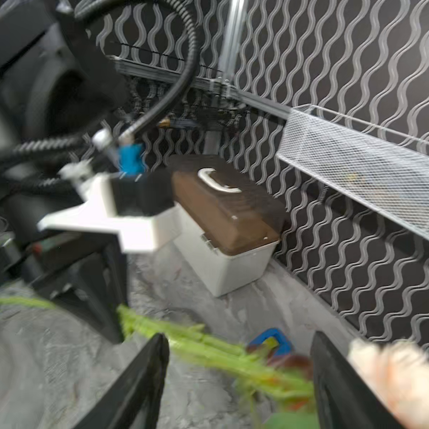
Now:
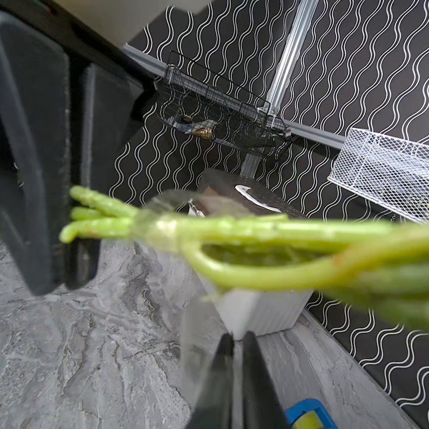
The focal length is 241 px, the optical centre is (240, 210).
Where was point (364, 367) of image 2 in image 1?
[318, 294]
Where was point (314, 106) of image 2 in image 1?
[264, 73]
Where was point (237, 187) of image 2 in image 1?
[201, 172]
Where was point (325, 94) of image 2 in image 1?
[273, 60]
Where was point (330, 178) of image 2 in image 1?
[279, 154]
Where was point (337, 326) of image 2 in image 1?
[298, 267]
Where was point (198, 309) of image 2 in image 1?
[184, 279]
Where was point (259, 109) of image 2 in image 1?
[213, 80]
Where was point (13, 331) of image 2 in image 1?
[43, 328]
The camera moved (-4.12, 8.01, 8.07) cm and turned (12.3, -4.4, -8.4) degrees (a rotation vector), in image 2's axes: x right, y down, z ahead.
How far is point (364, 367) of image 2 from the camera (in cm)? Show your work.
In image 1: (318, 294)
Lens distortion: small, but non-square pixels can throw off triangulation
Estimated depth ≈ 53.3 cm
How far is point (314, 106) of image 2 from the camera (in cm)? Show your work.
In image 1: (264, 73)
Lens distortion: small, but non-square pixels can throw off triangulation
Estimated depth ≈ 71.8 cm
